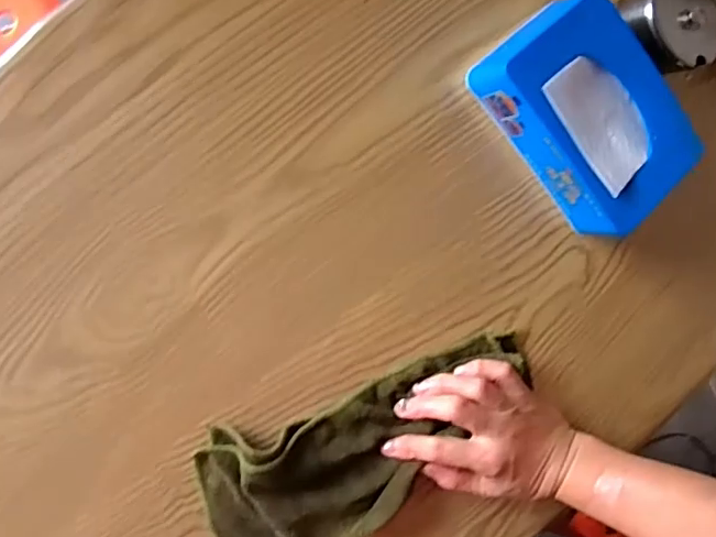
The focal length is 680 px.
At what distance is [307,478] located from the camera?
1.661 feet

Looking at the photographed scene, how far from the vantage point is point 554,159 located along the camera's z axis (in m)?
0.47

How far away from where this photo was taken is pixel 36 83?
0.44m

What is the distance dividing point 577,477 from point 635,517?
60mm

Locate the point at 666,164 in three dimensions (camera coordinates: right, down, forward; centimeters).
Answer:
(22.7, -7.8, 45.8)

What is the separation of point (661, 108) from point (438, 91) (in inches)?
6.70

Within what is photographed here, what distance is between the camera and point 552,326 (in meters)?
0.54

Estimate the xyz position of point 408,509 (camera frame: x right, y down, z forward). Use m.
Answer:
(0.043, 0.197, 0.529)

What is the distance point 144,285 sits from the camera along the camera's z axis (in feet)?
1.57

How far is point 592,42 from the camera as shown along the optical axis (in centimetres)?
44.3

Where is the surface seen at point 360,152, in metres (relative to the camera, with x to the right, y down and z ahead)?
(0.002, -0.085, 0.494)

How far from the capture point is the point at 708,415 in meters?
1.53

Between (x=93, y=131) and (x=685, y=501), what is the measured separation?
1.648ft

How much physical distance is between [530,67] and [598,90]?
0.06 meters

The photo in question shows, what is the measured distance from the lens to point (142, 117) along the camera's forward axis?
45.7 centimetres

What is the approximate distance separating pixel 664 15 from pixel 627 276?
22.0cm

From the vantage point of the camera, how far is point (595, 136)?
0.46 meters
